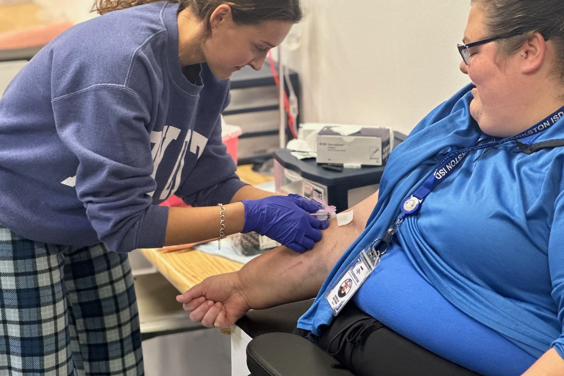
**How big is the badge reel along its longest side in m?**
0.20 metres

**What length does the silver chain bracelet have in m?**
0.07 metres

